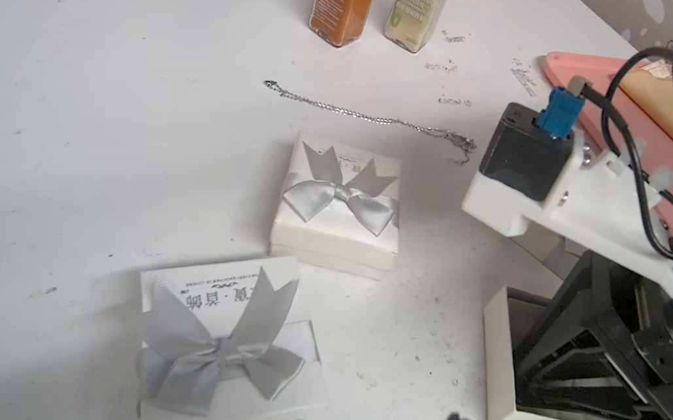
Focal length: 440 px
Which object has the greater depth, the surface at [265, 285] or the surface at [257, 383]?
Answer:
surface at [265, 285]
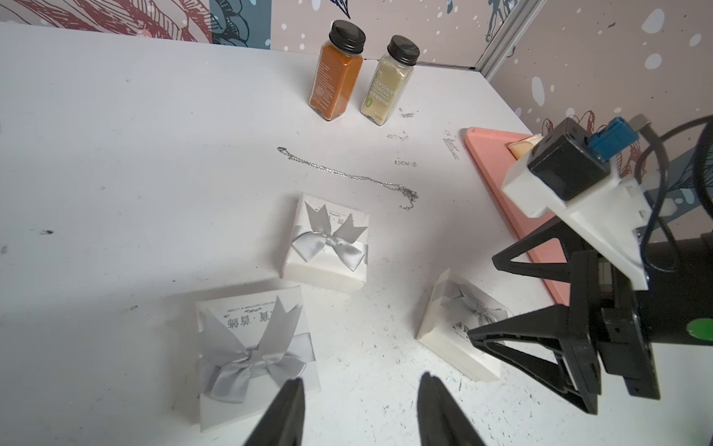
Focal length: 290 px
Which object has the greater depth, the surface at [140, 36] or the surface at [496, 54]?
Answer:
surface at [496, 54]
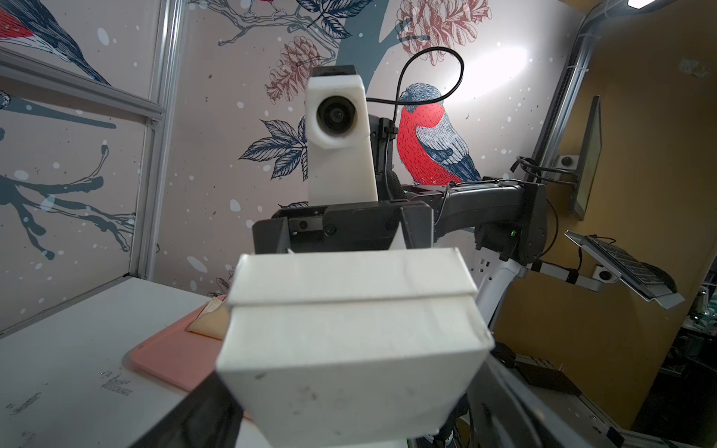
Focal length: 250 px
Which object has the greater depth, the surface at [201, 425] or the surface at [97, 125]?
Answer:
surface at [97, 125]
